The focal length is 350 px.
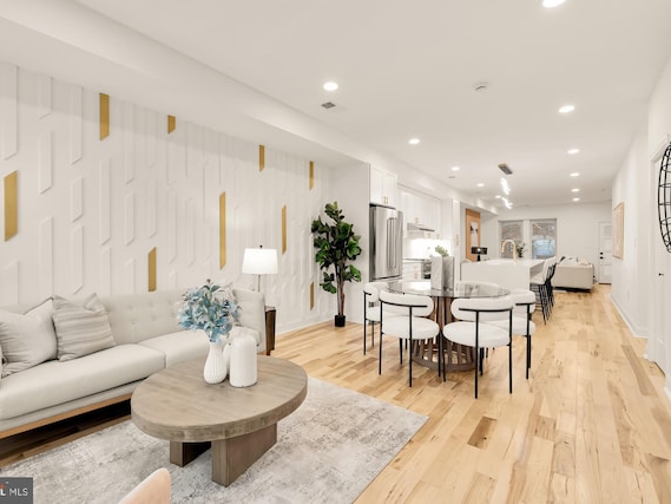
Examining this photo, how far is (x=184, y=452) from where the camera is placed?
1959mm

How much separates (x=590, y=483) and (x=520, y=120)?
409 centimetres

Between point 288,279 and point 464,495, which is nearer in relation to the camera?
point 464,495

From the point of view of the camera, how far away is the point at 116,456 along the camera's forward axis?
204 centimetres

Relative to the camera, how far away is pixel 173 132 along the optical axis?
3.66 metres

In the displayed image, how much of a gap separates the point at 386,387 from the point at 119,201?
2969 mm

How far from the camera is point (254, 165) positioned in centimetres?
454

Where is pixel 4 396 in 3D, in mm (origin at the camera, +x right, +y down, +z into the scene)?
(-1843, 800, 1916)

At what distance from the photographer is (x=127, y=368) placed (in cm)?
242

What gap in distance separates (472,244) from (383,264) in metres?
7.57

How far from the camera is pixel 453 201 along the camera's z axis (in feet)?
30.3

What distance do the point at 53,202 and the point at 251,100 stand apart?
2.04m

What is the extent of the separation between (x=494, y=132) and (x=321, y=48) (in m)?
3.14

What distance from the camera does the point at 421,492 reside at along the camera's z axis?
1.79m

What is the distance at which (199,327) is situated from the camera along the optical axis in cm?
194

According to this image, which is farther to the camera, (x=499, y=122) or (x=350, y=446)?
(x=499, y=122)

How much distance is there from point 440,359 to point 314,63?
2.97 metres

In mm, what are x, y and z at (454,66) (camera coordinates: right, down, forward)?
(1083, -1688, 3221)

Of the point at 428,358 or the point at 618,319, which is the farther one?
the point at 618,319

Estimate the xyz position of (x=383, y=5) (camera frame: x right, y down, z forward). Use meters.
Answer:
(0.33, -1.70, 2.42)

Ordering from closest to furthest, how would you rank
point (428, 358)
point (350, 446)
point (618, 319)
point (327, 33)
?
point (350, 446) → point (327, 33) → point (428, 358) → point (618, 319)

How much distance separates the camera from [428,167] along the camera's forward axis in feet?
23.1

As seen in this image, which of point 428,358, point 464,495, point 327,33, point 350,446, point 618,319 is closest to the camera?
point 464,495
